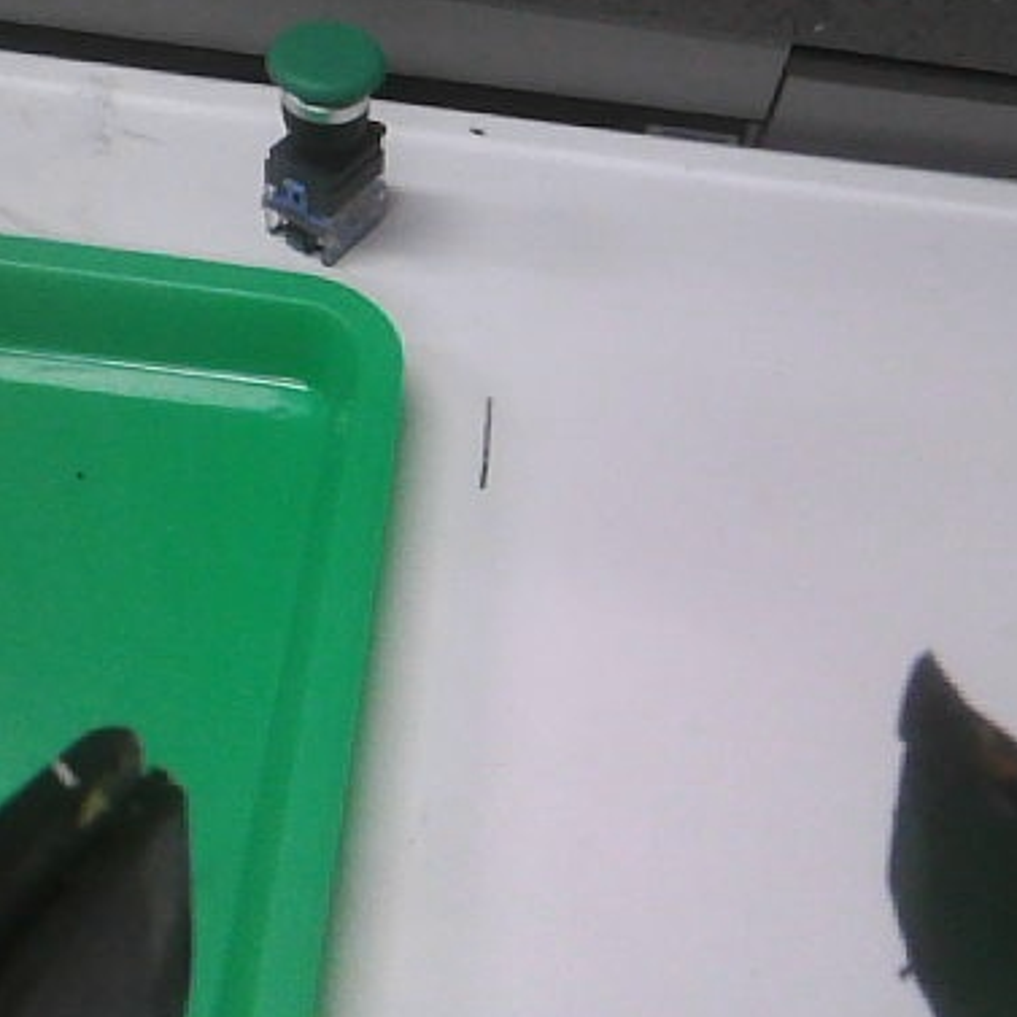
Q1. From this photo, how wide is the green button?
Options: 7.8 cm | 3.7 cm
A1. 3.7 cm

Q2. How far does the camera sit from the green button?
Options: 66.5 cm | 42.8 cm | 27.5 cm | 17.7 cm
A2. 42.8 cm

